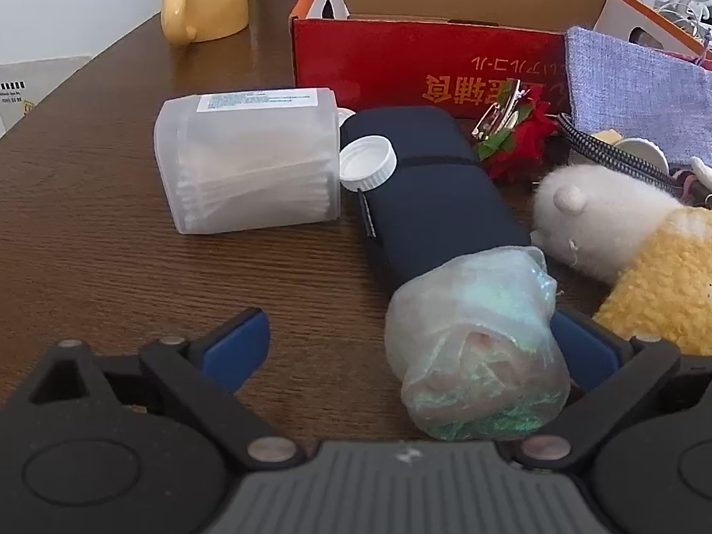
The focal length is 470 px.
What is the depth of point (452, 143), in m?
0.252
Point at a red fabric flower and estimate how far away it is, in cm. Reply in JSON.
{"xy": [517, 143], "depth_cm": 25.0}
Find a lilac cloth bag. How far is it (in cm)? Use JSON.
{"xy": [658, 99], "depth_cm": 29.5}
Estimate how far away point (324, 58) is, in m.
0.293
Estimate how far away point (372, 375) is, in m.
0.173
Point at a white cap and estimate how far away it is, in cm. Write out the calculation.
Location: (368, 163)
Opposite edges: (339, 173), (395, 153)
Apparent span = sqrt((395 - 339)^2 + (173 - 153)^2) = 59 px
Actual span ≈ 2.8 cm
Distance = focal length * actual span / apparent span = 470 * 2.8 / 59 = 22.3 cm
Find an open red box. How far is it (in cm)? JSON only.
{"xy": [413, 55], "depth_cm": 29.5}
